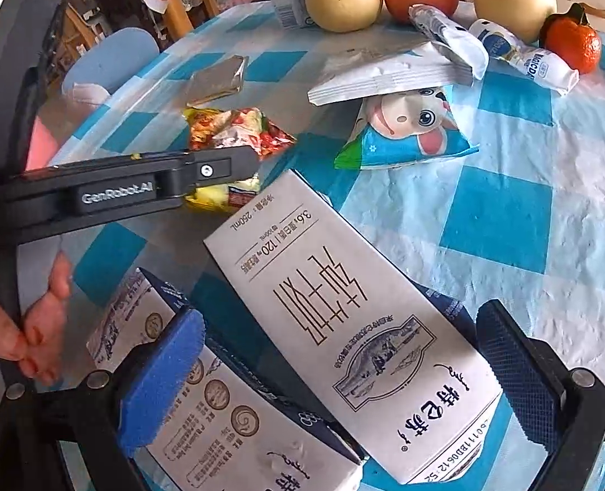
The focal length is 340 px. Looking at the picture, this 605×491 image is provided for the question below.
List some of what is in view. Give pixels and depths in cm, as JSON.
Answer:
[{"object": "blue cartoon snack bag", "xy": [411, 132], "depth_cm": 16.5}, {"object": "white pouch", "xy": [389, 74], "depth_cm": 16.1}]

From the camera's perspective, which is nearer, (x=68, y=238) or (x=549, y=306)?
(x=549, y=306)

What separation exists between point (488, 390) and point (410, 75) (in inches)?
6.14

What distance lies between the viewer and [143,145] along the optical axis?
0.905 feet

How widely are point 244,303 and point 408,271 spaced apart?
0.076 metres

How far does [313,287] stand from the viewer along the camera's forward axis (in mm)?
127

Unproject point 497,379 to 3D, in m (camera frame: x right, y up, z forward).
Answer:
(0.059, -0.044, 0.087)

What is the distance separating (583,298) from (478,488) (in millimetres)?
97

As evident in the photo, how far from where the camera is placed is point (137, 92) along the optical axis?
1.149 ft

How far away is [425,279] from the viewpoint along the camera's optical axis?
0.149 metres

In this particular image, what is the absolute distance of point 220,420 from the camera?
0.106 meters

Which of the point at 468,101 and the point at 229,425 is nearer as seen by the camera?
the point at 229,425

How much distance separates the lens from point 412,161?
0.160 meters

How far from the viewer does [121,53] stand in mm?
605

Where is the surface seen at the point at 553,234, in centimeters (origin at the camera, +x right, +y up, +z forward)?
(12.6, 0.3, 13.8)

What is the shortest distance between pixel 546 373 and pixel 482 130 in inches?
6.65

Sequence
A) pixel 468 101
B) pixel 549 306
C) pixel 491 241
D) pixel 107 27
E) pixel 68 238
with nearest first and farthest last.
pixel 549 306 < pixel 491 241 < pixel 468 101 < pixel 68 238 < pixel 107 27

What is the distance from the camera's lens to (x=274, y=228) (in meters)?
0.144
